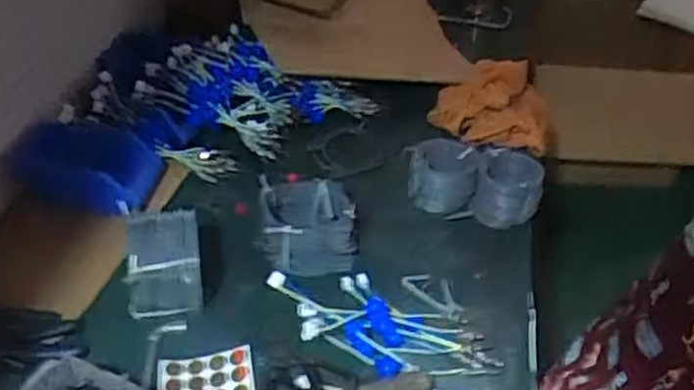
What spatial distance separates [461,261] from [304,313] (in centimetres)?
26.9

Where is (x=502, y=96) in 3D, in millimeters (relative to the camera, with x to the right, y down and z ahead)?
(292, -183, 1357)

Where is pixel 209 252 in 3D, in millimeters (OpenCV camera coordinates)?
(-181, 79, 992)

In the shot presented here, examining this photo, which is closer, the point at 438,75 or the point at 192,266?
the point at 192,266

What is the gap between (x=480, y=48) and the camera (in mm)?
2056

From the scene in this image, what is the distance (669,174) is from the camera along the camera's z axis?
246.6cm

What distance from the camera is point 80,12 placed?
1261 millimetres

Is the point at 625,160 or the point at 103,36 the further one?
the point at 625,160

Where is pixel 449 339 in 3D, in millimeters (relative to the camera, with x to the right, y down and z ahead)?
(132, 185, 915)

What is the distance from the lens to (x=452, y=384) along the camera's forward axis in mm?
865

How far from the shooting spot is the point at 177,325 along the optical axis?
2.988ft

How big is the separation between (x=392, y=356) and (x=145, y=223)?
338 mm

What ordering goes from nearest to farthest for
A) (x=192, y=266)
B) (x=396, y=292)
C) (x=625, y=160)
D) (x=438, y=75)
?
1. (x=192, y=266)
2. (x=396, y=292)
3. (x=438, y=75)
4. (x=625, y=160)

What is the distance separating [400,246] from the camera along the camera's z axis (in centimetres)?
105.6

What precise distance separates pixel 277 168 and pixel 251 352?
1.301 ft

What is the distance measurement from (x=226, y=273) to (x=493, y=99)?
0.646 metres

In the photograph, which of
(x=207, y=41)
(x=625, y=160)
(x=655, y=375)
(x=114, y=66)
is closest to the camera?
(x=655, y=375)

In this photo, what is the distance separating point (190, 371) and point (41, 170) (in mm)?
336

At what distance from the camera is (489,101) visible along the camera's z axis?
1341 millimetres

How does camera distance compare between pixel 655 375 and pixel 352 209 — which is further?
pixel 352 209

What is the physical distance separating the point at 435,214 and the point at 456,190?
5.1cm

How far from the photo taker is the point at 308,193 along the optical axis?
3.480 ft

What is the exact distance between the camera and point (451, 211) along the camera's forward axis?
44.71 inches
